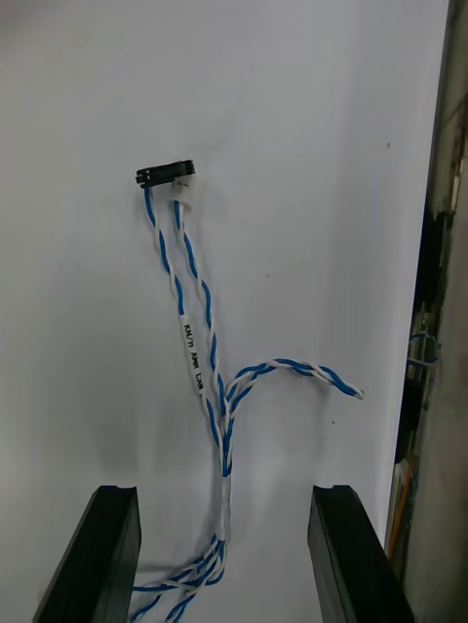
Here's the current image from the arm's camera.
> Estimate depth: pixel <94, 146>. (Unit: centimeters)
Around 10.0 cm
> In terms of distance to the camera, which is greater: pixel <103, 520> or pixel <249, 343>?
Pixel <249, 343>
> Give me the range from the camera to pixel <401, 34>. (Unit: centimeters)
Around 9.7 cm
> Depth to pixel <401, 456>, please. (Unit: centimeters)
Around 11.7 cm
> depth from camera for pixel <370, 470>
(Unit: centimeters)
Around 11.9 cm
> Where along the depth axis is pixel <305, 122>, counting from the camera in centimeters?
Around 10.0 cm
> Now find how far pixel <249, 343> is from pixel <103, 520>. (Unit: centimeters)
Around 5.7 cm
